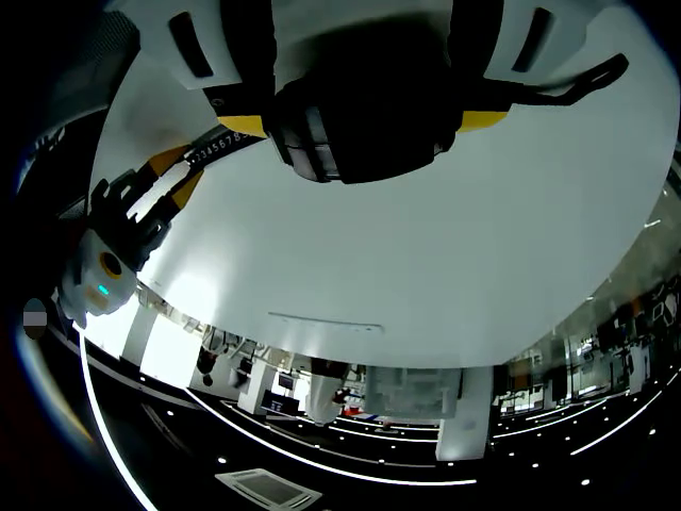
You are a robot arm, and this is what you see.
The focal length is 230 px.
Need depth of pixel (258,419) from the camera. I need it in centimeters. 399.5
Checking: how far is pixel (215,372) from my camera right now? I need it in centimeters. 430.0
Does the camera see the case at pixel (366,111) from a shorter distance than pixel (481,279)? yes
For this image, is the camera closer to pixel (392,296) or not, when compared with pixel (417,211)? no
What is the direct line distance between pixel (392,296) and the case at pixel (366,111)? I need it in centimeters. 28.4
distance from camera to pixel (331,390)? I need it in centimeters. 227.1
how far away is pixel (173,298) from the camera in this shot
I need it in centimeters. 82.3
